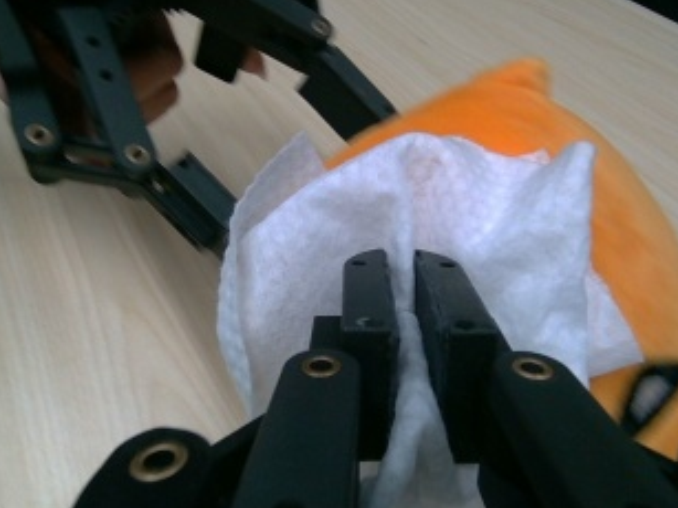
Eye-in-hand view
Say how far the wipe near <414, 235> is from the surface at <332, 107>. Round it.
3 inches
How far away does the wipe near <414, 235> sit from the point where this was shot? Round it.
5 inches
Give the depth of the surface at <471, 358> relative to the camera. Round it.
3 inches
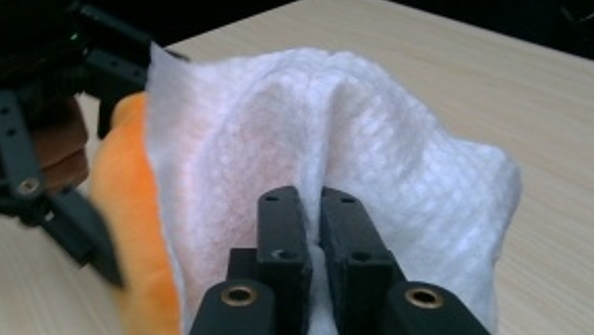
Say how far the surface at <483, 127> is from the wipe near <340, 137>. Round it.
12 inches
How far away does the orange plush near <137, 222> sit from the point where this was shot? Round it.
5 inches
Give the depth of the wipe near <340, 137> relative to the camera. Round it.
5 inches
